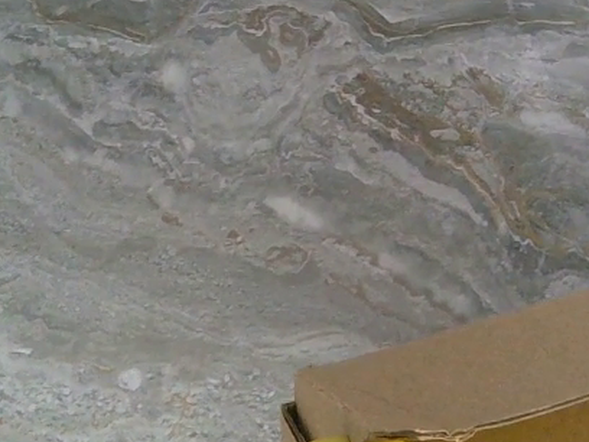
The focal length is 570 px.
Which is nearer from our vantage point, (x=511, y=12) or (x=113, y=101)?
(x=113, y=101)

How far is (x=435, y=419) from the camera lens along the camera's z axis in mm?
83

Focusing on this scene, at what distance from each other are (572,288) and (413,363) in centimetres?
21.7

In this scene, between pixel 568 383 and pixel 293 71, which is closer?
pixel 568 383

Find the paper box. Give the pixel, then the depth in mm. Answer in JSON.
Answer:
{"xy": [566, 357], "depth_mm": 96}

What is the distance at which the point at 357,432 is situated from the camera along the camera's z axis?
0.082 meters

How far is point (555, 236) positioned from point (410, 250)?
79 mm

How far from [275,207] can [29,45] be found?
0.585 feet

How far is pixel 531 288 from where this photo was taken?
0.279 meters

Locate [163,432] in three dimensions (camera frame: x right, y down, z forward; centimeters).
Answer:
(-5.9, 9.6, 25.7)

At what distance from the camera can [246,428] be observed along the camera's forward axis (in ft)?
0.842

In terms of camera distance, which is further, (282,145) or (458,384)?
(282,145)

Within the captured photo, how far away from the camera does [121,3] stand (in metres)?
0.360

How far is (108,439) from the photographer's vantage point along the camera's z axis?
25.7 centimetres

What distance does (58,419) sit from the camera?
0.261m

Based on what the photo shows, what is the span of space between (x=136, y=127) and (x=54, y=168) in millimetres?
48

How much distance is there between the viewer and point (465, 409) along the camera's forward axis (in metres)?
0.084

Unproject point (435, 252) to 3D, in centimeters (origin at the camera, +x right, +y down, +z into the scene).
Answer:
(7.3, 1.6, 28.9)
